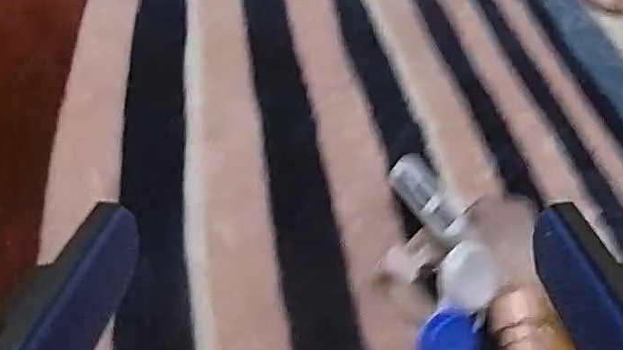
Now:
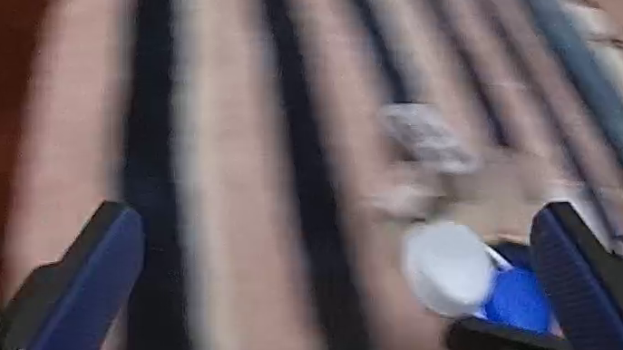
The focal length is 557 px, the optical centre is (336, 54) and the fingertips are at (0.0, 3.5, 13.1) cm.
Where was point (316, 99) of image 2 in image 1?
[320, 163]
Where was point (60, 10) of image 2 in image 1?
[70, 101]
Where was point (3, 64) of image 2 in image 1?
[19, 161]
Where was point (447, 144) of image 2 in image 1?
[449, 194]
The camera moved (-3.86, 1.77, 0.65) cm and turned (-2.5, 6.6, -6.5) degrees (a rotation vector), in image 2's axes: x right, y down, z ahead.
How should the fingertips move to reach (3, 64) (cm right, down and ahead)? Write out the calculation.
Match in image 1: (19, 161)
Lens distortion: too large to triangulate
Depth by eye ≈ 19.7 cm
Right of the camera ≈ -13.5 cm
Down from the camera ≈ 0.4 cm
From the fingertips = (right, down, depth) − fingertips = (-13.5, 0.4, 19.7) − (0.0, 3.5, 13.1) = (-13.5, -3.1, 6.6) cm
Is that point where the fingertips would close? no
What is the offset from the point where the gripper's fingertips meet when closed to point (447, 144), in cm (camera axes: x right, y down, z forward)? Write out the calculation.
Match in image 1: (449, 194)
Lens distortion: small
Without the rotation = (449, 194) rotated by (2.5, -6.6, 6.5) degrees = (368, 175)
Parallax in x = 368 − 447 = -79 px
Pixels from centre = 368 − 336 = 32 px
Depth = (focal length × move right − pixels from centre × move ahead) / parallax = (557 × (-3.86) − 32 × 0.65) / (-79) = (-2150.02 − 20.8) / (-79) = -2170.82 / (-79) = 27.5 cm
Right of the camera = (x − centre x) × depth / focal length = (447 − 336) × 27.5 / 557 = 5.5 cm
Down from the camera = (y − centre y) × depth / focal length = (144 − 54) × 27.5 / 557 = 4.4 cm
From the fingertips = (right, down, depth) − fingertips = (5.5, 4.4, 27.5) − (0.0, 3.5, 13.1) = (5.5, 0.9, 14.4) cm
Is that point where the fingertips would close? no
